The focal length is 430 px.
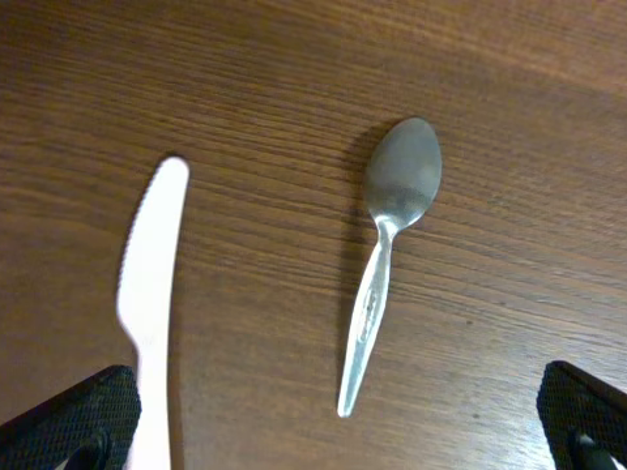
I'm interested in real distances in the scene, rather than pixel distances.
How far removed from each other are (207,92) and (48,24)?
0.07 metres

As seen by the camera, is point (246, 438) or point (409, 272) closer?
point (409, 272)

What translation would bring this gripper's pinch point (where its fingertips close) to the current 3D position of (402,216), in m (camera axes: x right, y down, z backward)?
(0.028, -0.041, -0.061)

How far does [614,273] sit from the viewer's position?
17.1 cm

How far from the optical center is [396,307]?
0.18 metres

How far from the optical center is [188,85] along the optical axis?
0.17 meters

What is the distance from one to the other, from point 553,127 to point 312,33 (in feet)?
0.34

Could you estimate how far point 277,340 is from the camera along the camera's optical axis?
0.611ft

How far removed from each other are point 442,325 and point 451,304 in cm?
1.0

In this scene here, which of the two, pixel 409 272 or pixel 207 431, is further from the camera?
pixel 207 431

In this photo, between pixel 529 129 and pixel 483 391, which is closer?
pixel 529 129

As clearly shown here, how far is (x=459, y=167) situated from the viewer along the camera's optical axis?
0.549 ft

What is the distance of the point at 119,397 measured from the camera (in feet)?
0.30

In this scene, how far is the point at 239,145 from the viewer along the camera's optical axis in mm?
173

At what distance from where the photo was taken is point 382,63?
16.5 cm

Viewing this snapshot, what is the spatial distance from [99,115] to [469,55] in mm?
150

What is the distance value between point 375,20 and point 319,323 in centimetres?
12.5

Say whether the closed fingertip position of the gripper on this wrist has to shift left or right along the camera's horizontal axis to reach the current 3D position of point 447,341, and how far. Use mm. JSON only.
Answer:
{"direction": "right", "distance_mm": 53}

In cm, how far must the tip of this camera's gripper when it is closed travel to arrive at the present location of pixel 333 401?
10.4

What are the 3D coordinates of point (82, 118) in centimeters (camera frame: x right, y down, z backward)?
(-9.3, -4.7, -17.7)

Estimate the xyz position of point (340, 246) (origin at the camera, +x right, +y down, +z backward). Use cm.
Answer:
(1.1, 0.5, -17.7)

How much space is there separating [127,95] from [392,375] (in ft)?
0.53

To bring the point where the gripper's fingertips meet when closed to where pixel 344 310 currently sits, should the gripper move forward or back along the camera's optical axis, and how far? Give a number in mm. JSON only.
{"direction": "forward", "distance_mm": 87}

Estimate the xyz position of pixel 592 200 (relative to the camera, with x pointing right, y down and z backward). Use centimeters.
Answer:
(11.5, -1.4, -16.6)

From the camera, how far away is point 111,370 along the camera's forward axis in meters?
0.09
